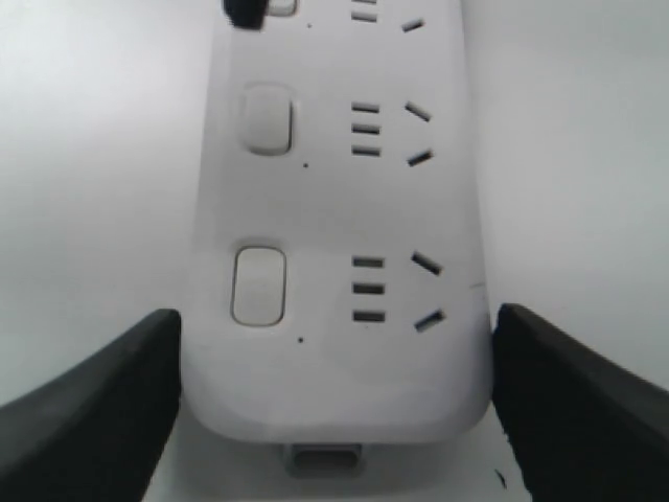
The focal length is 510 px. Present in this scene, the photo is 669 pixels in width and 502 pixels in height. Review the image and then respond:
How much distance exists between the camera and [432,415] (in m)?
0.111

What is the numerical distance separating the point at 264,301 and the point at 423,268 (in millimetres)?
39

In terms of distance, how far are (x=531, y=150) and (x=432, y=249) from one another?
0.072 m

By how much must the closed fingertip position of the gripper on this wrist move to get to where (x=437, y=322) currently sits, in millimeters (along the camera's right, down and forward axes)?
(23, -10, 0)

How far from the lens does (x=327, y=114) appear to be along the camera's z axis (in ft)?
0.437

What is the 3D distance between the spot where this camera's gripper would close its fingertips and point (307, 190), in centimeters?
4.2

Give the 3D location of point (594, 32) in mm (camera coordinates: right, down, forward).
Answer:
(99, -74, 197)

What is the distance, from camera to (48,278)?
13.5 centimetres

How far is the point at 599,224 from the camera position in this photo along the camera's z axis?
0.557 feet

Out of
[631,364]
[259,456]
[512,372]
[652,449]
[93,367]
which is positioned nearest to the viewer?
[652,449]

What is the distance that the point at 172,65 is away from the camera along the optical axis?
16.1 cm

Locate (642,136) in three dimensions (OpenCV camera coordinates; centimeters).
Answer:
(11.0, -3.2, 18.4)

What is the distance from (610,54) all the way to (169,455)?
0.199 metres

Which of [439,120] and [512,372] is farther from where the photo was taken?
[439,120]

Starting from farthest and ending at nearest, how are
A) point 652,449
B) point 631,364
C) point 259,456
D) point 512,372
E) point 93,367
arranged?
point 631,364
point 259,456
point 512,372
point 93,367
point 652,449

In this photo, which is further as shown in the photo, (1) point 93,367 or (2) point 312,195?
(2) point 312,195

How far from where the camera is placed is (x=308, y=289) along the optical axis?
11.6 cm

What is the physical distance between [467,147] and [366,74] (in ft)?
0.111

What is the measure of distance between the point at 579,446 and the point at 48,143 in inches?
5.81

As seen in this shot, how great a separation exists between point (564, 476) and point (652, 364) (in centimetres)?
8.9

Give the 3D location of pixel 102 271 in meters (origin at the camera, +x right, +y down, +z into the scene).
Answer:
(-0.061, 0.012, 0.138)

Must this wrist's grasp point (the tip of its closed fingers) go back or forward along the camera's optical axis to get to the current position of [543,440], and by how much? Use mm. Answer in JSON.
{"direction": "back", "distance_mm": 23}

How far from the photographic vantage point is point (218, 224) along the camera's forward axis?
0.392ft

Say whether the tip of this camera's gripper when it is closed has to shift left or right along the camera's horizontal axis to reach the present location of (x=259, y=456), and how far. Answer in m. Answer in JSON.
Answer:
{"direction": "left", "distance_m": 0.020}

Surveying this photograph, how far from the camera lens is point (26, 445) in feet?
0.211

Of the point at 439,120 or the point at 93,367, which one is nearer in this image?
the point at 93,367

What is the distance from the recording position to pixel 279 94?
5.23 inches
